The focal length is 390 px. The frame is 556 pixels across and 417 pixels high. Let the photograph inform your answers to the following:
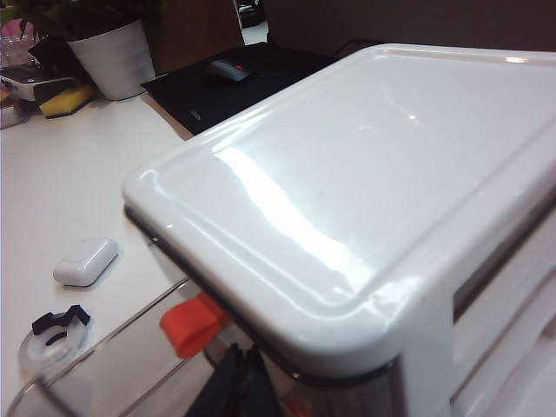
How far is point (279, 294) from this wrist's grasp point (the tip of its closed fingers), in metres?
0.02

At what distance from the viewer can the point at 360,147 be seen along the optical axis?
0.14 metres

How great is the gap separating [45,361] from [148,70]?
2.353 ft

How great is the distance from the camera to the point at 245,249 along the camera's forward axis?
0.11 m

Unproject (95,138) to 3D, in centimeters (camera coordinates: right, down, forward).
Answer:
(-32.4, -11.9, 68.9)

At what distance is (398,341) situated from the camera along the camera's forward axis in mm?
84

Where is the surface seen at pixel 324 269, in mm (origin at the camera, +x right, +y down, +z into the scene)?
(10, 15, 97)

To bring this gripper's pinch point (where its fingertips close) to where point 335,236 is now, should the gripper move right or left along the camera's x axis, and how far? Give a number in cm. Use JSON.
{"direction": "right", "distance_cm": 2.3}

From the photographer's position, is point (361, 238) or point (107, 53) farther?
point (107, 53)

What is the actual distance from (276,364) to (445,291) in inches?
1.71

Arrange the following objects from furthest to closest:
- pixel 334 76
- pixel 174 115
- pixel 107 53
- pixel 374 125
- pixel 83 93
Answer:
pixel 83 93 → pixel 107 53 → pixel 174 115 → pixel 334 76 → pixel 374 125

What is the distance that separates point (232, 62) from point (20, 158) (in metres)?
0.41

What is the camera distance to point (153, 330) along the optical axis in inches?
11.98

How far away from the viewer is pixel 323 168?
13.7 centimetres

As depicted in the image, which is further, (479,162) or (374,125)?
(374,125)

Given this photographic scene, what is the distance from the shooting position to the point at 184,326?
12.7 cm

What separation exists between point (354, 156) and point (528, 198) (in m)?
0.05

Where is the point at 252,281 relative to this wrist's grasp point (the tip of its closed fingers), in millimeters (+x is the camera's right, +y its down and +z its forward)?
(1, -19, 4)

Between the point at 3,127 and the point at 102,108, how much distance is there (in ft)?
0.85

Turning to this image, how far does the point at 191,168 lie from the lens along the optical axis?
6.16 inches

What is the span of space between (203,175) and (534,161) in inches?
4.28

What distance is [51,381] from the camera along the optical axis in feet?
0.94

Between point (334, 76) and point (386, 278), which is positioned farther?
point (334, 76)

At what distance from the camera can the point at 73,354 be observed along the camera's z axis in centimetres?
30.3

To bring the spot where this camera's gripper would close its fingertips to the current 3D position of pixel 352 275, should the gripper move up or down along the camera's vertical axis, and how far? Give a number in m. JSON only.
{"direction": "up", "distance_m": 0.021}

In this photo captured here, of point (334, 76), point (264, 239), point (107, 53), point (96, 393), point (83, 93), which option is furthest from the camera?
point (83, 93)

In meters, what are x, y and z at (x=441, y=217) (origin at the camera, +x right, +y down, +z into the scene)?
(0.041, 0.003, 0.103)
